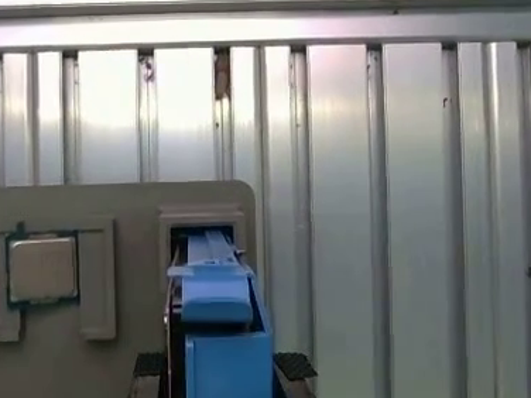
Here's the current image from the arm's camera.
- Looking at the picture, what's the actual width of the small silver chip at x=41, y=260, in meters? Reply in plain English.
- The span of the small silver chip at x=41, y=260 from edge to edge is 0.032 meters.
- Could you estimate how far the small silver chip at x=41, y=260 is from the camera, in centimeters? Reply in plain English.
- From the lens, the small silver chip at x=41, y=260 is about 27.5 centimeters away.
